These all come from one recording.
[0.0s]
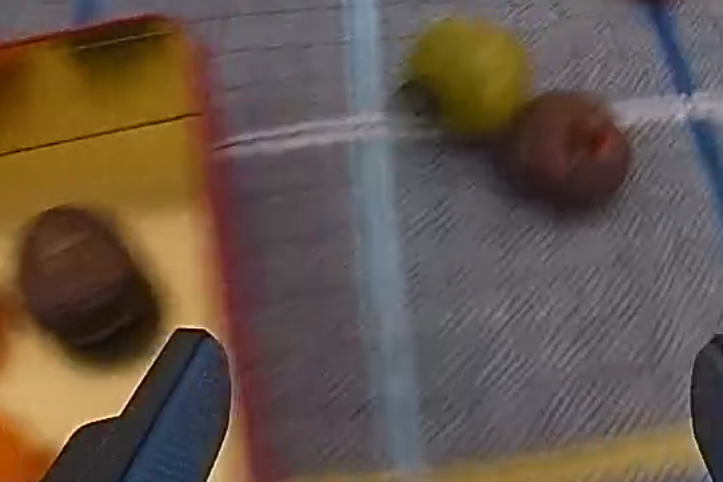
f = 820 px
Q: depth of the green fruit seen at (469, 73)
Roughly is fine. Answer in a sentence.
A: From the viewpoint of this photo, the green fruit seen at (469, 73) is 23 cm away.
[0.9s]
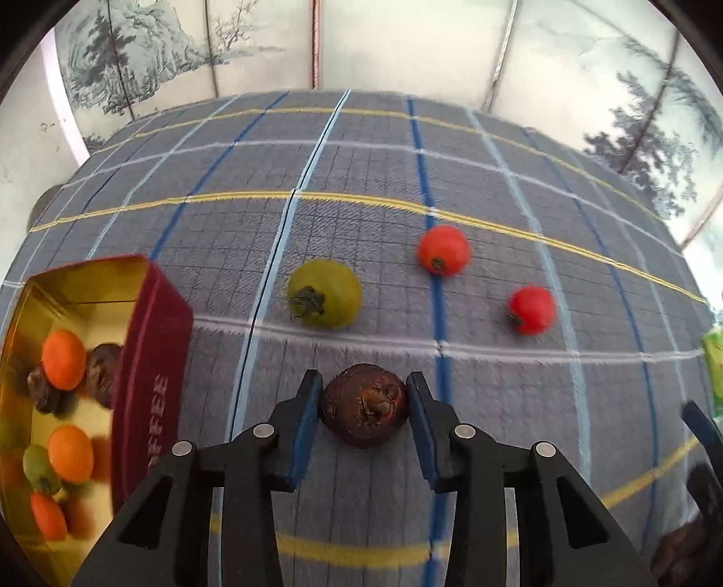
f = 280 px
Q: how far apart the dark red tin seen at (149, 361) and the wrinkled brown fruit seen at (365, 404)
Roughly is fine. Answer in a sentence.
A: Between the dark red tin seen at (149, 361) and the wrinkled brown fruit seen at (365, 404), the distance is 10 cm.
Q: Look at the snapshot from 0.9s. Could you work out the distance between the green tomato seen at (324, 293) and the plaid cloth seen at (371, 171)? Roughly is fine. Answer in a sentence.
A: Taking depth into account, the green tomato seen at (324, 293) and the plaid cloth seen at (371, 171) are 16 cm apart.
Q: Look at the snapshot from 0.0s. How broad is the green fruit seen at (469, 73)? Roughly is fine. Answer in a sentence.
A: The span of the green fruit seen at (469, 73) from edge to edge is 4 cm.
